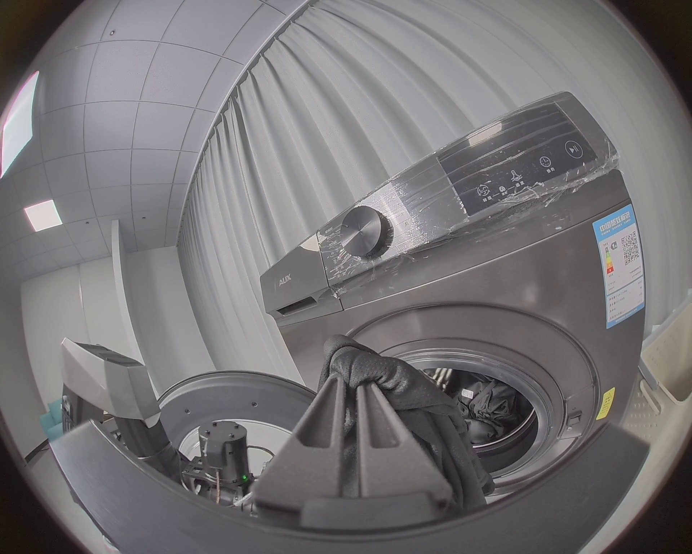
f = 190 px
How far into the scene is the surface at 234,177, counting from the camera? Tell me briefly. 131 cm.
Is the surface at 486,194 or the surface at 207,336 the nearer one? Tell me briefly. I'd say the surface at 486,194.
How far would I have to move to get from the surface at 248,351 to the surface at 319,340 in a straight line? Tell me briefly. 174 cm
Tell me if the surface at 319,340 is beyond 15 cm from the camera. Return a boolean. true
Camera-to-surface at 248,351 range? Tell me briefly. 165 cm or so.
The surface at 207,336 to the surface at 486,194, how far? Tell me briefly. About 375 cm, straight-line.
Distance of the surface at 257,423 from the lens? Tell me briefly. Looks like 26 cm.
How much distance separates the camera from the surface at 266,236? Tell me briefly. It's about 113 cm away.
